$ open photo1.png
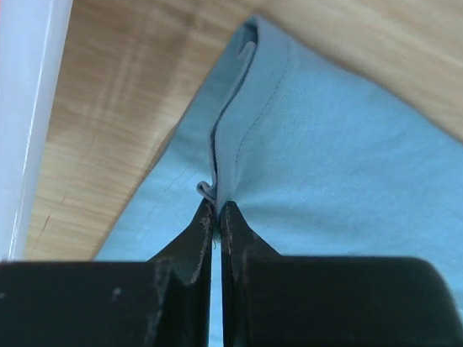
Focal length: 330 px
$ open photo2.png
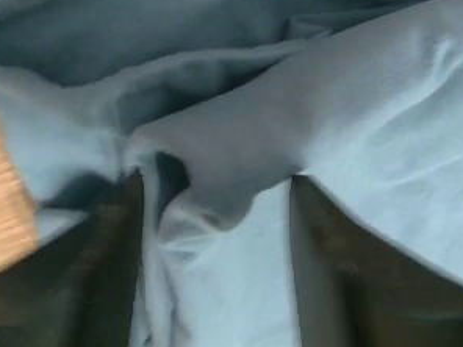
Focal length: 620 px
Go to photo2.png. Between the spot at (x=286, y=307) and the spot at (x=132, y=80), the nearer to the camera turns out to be the spot at (x=132, y=80).
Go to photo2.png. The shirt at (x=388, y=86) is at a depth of 16.8 centimeters.
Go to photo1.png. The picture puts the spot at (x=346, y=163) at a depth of 21.2 centimeters.
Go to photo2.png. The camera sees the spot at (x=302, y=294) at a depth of 11.5 centimeters.
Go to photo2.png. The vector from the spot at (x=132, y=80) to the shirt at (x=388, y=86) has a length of 7.0 centimeters.
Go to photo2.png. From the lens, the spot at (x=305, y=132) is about 16.2 centimeters away.
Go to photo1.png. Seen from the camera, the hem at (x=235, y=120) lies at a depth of 18.5 centimeters.
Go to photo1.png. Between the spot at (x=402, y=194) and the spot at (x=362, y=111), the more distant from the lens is the spot at (x=402, y=194).
